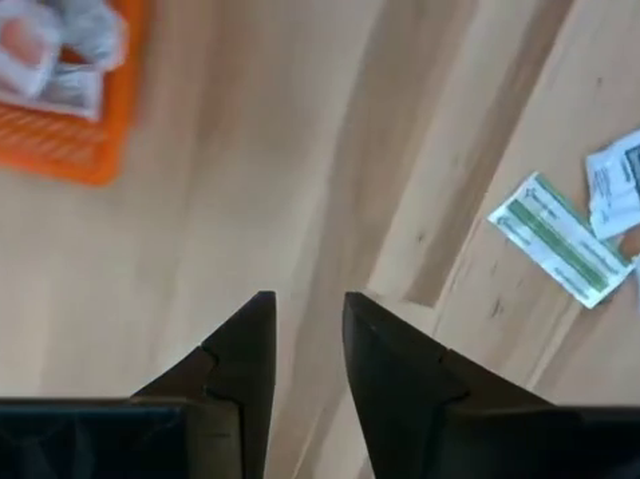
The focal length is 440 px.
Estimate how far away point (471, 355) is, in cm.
27.3
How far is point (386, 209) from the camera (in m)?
0.24
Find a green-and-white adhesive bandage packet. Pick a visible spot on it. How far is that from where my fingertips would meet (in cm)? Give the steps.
Where the fingertips would meet: at (311, 320), depth ≈ 11.0 cm
Green-and-white adhesive bandage packet: at (538, 220), depth ≈ 23.8 cm
Ahead = object depth - fingertip depth = 23.8 - 11.0 = 12.8 cm
Right of the fingertips ≈ 13.8 cm
Down from the fingertips ≈ -3.3 cm
Distance = sqrt(ahead^2 + right^2 + down^2) = sqrt(12.8^2 + 13.8^2 + (-3.3)^2) = 19.1 cm
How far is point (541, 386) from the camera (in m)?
0.28
